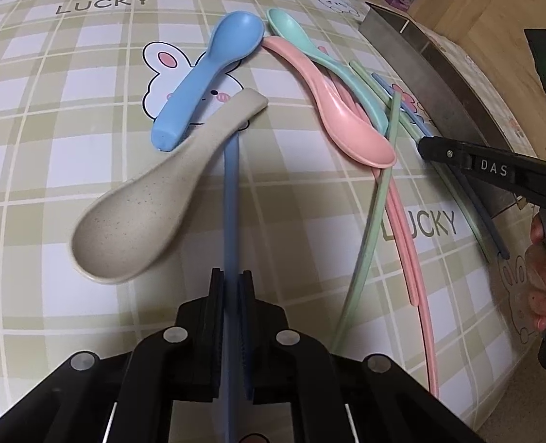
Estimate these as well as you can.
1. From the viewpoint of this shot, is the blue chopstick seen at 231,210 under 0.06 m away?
no
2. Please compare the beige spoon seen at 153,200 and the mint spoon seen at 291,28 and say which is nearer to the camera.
the beige spoon
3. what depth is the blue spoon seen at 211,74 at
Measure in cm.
16 cm
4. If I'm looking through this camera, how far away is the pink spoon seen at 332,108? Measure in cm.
19 cm
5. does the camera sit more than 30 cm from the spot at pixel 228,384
no
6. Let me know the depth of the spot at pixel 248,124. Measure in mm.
175 mm
